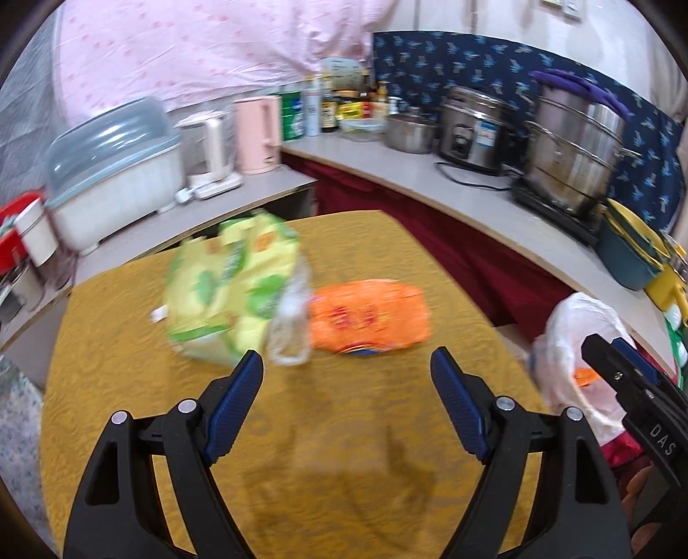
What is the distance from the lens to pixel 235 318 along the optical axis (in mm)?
254

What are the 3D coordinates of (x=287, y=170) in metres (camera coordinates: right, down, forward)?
(-0.177, -0.335, 0.760)

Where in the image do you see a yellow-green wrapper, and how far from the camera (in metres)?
(232,284), 0.241 metres

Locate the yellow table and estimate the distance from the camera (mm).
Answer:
(344,452), 202 mm

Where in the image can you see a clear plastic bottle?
(293,323)

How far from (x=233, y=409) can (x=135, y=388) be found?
26.3 centimetres

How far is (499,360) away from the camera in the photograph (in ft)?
0.897

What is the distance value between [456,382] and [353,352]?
200 mm

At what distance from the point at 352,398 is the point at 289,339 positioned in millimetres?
88

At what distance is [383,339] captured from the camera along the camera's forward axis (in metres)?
0.276

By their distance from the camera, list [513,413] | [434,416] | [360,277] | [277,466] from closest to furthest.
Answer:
[513,413] < [277,466] < [434,416] < [360,277]

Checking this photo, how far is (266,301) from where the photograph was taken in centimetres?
26.9

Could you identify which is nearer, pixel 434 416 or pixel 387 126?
pixel 434 416

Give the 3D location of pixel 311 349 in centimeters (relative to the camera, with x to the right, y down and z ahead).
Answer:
(-3.7, 7.7, 28.1)

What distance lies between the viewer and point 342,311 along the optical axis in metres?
0.285

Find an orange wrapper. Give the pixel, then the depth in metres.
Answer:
[372, 316], 0.293 metres

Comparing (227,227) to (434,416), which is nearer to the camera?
(434,416)

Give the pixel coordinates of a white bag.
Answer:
[576, 340]

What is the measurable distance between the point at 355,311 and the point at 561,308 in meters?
0.322

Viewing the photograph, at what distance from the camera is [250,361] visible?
0.329 ft

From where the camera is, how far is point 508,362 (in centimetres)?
27.0

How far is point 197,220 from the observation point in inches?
20.90
